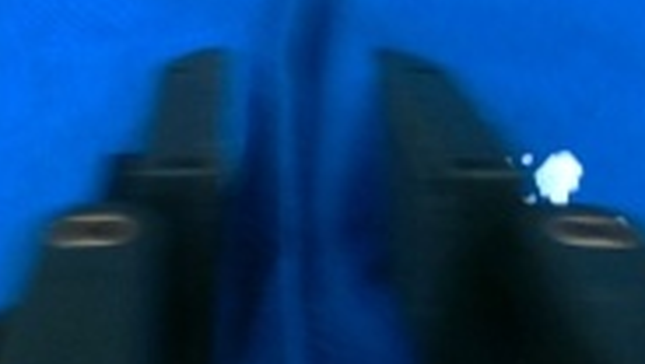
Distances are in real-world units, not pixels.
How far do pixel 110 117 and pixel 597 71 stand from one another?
0.218 feet

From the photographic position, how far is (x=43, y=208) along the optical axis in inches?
3.86

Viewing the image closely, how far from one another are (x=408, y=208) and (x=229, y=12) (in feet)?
0.146

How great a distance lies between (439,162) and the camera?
0.082 metres

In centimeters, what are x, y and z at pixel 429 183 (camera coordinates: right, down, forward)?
(1.1, 0.0, 7.9)

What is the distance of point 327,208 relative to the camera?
3.86 inches

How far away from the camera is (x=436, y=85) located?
0.319 feet

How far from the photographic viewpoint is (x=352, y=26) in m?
0.109

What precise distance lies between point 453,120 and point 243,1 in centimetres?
4.0

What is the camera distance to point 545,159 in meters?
0.102

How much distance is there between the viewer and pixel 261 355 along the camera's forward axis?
90 mm

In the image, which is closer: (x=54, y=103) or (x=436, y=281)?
(x=436, y=281)

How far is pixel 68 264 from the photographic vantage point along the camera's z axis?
0.218 ft

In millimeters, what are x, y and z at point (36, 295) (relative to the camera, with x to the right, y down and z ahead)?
(-24, 10, 63)

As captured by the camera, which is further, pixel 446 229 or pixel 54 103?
pixel 54 103

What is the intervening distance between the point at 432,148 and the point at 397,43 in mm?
28

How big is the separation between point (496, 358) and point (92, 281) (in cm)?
4.3

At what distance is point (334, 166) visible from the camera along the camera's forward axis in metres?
0.100

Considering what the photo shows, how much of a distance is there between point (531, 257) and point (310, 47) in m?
0.047

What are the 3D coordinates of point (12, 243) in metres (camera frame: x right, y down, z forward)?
(-0.041, 0.008, 0.096)
